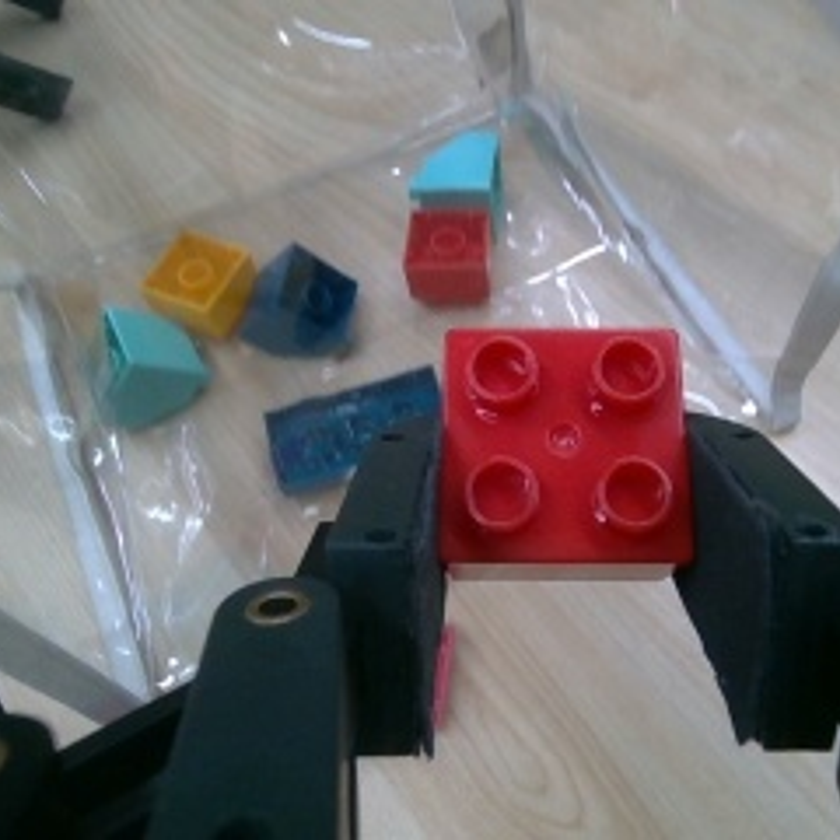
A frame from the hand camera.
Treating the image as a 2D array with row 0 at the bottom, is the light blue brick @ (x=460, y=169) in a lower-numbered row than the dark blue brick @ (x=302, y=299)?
no
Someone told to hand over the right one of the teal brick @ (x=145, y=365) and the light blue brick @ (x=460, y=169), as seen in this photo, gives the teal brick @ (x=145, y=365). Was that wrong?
yes
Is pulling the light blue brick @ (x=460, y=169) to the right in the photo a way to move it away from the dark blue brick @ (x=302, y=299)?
yes
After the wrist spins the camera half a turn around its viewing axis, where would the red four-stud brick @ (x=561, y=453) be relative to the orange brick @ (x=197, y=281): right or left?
left
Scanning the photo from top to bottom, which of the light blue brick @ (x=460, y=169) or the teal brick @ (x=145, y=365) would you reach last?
the teal brick
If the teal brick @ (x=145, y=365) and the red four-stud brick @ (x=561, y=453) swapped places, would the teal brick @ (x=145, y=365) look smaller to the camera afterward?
no
